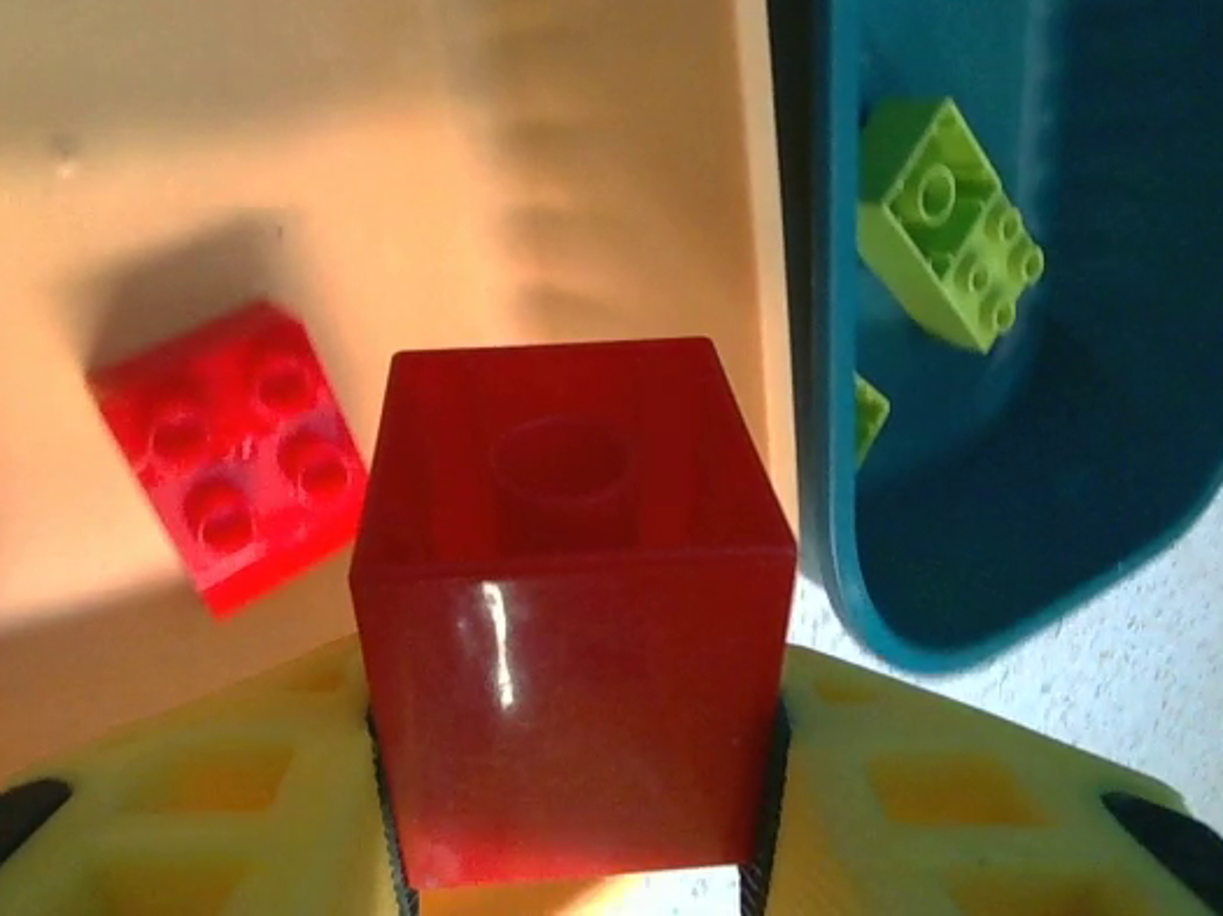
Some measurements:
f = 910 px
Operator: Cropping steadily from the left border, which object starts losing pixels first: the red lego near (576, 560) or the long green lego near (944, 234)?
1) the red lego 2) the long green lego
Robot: 1)
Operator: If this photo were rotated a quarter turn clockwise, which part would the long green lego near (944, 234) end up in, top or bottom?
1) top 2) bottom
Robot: 2)
